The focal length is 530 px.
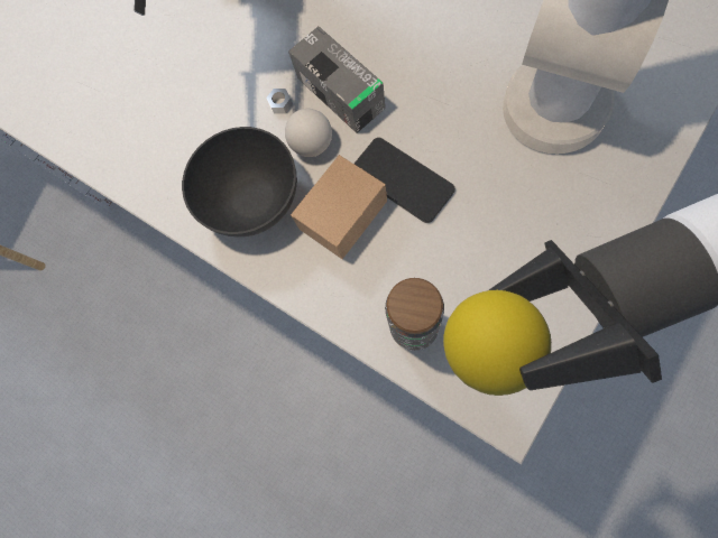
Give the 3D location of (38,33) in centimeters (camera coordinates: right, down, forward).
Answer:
(-53.7, -39.6, 88.7)

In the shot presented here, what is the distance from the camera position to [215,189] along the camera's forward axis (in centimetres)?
76.1

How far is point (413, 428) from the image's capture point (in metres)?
1.451

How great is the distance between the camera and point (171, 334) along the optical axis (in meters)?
1.589

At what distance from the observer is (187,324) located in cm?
159.2

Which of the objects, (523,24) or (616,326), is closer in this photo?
(616,326)

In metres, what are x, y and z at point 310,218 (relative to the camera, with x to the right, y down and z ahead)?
(-0.063, -0.066, 0.687)

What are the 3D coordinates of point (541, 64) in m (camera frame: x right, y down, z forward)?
(0.209, -0.235, 0.606)

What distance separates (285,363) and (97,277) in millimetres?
671

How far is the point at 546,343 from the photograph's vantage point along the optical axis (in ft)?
1.038

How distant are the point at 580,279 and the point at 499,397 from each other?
36.1 cm

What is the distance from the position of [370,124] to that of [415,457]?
0.982 metres

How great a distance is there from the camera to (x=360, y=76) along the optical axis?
728 millimetres

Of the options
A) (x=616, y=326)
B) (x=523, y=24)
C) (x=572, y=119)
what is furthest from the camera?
(x=523, y=24)

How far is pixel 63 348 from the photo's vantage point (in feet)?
5.287

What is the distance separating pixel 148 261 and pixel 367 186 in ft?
3.874

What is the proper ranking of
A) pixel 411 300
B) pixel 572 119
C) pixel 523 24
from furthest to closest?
pixel 523 24 > pixel 572 119 > pixel 411 300

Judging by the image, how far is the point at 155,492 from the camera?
1.473m

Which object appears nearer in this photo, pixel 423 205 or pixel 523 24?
pixel 423 205

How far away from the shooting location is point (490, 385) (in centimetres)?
31.6

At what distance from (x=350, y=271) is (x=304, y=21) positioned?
0.420m

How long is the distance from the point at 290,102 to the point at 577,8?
0.411m

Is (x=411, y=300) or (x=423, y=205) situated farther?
(x=423, y=205)
